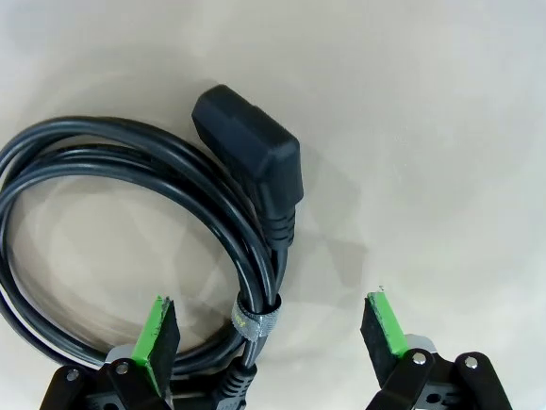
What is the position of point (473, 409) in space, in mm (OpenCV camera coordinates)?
(57, 57, 73)

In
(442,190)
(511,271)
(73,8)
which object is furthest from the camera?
(511,271)

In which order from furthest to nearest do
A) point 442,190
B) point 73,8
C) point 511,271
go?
point 511,271
point 442,190
point 73,8

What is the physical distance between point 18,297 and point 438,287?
216mm

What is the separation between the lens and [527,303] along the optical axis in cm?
16.7

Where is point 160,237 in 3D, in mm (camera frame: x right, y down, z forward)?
(-47, 14, 138)

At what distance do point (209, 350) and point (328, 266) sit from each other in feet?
0.236

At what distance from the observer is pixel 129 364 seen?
0.300 ft

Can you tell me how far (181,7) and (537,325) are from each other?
0.275 metres

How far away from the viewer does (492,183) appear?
13.5 cm

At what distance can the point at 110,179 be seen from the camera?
0.419 ft

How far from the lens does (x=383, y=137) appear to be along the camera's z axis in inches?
4.95

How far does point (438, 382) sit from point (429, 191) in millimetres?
79

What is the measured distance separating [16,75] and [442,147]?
181 millimetres

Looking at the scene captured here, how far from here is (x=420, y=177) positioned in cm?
13.3

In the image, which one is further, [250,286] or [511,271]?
[511,271]

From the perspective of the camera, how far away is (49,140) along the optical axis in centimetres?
11.2

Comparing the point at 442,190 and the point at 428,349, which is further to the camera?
the point at 442,190

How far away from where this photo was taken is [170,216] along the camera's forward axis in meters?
0.135

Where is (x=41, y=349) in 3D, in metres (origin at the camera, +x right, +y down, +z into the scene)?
(-0.128, 0.079, 0.147)

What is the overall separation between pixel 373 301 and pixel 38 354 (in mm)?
202

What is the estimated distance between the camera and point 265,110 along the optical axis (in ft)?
0.396

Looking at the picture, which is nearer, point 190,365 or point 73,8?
point 73,8
